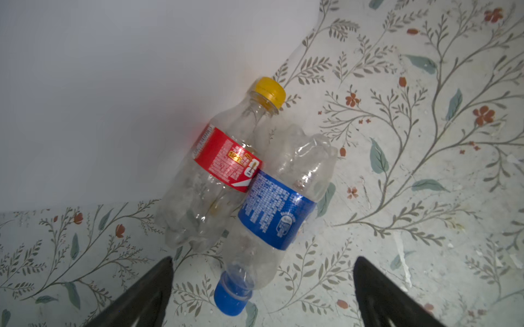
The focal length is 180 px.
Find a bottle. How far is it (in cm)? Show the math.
Location: (290, 184)
Opposite edges: (240, 209), (295, 234)
Size in the image = sqrt((295 - 240)^2 + (234 - 209)^2) = 60 px
Real size ≈ 4.7 cm
Depth = focal length * real size / size in the image = 180 * 4.7 / 60 = 14.1 cm
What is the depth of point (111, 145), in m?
0.12
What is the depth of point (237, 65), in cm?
15.3
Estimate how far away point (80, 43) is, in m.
0.08
